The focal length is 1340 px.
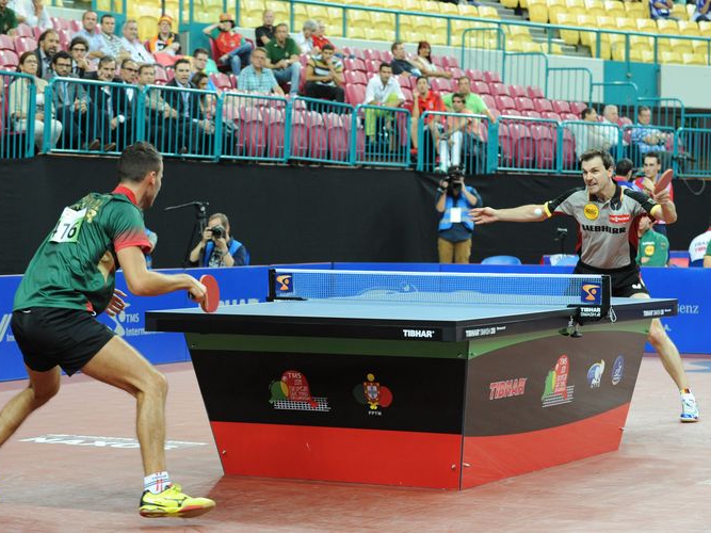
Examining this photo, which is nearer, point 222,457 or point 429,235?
point 222,457

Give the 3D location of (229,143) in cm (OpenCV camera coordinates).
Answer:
(-161, -158, 1710)

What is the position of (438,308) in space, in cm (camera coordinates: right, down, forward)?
(49, 25, 792)

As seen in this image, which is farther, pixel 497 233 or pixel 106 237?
pixel 497 233

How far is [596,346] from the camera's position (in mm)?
8714

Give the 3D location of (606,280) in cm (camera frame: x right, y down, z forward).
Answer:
(149, 9, 794)

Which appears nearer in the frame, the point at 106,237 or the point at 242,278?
the point at 106,237

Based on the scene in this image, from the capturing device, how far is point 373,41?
23815mm

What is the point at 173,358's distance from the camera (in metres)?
14.5

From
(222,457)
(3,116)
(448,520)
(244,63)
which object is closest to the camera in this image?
(448,520)

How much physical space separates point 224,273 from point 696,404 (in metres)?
5.85

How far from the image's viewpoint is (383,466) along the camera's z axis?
762cm

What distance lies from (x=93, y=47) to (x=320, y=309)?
1042cm

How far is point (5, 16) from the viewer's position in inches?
652

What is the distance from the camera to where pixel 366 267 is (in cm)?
1691

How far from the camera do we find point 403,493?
7.42 meters

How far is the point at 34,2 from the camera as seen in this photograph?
1738 centimetres

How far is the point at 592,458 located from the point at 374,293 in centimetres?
180

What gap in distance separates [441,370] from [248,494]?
50.4 inches

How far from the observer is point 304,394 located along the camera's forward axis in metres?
7.65

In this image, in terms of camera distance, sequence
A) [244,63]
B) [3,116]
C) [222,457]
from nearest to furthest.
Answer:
[222,457]
[3,116]
[244,63]

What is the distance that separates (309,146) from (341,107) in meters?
1.01

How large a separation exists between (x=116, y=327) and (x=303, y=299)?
5178 millimetres
